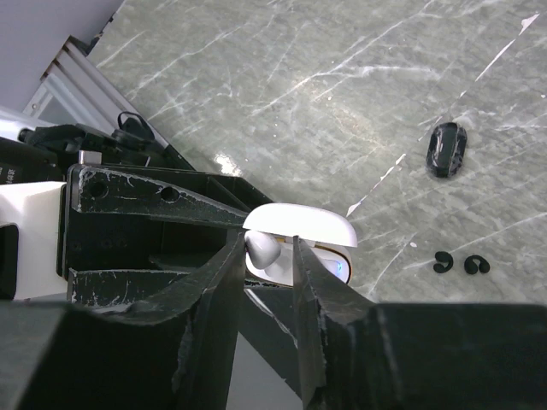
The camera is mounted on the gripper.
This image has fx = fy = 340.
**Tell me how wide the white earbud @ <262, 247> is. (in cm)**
About 1.4 cm across.

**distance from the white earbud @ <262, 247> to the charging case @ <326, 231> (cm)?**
Around 2.9 cm, point to point.

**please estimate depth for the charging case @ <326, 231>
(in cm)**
The charging case @ <326, 231> sits about 14.5 cm away.

